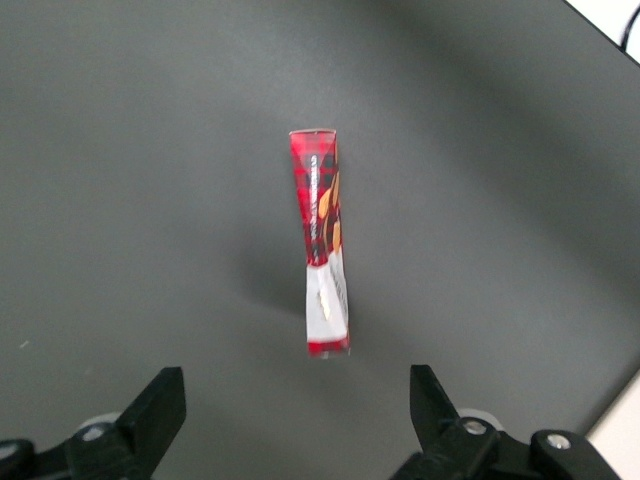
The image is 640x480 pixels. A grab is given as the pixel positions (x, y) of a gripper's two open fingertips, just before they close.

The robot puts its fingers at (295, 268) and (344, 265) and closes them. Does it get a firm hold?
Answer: Yes

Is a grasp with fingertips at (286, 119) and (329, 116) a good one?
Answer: No

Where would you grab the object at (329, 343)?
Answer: [[296, 245], [337, 243]]

